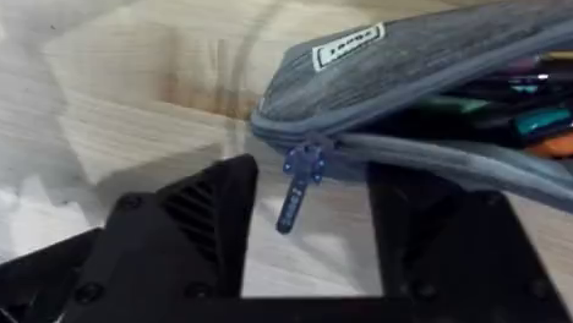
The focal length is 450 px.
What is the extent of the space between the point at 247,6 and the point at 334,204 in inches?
5.15

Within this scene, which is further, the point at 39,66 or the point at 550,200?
the point at 39,66

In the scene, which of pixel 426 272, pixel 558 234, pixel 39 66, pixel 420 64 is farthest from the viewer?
pixel 39 66

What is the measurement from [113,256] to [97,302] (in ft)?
0.059

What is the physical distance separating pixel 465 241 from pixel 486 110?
110mm

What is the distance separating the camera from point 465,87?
22.2cm

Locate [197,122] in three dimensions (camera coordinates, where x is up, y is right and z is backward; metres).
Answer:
(0.025, -0.056, -0.284)

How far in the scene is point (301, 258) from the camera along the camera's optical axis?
0.969ft

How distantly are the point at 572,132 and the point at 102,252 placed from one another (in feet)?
0.672

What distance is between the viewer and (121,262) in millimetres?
129

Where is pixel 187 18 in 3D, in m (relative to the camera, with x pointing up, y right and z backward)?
(0.086, -0.059, -0.267)

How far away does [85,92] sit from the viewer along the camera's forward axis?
29.3cm

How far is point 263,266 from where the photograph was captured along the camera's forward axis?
0.991 ft

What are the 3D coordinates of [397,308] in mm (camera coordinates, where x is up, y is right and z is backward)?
(-33, 25, -102)

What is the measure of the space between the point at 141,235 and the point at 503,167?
0.496ft

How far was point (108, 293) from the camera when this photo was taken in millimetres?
119

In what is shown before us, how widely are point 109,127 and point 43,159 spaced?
5.7 cm

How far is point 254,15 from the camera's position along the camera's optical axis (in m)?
0.258

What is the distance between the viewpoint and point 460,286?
11.4 cm

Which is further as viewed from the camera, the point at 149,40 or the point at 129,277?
the point at 149,40

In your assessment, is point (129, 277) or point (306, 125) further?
point (306, 125)

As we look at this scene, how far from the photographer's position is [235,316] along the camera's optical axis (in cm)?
10.7

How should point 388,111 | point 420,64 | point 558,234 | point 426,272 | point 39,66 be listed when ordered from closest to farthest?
point 426,272 → point 420,64 → point 388,111 → point 558,234 → point 39,66
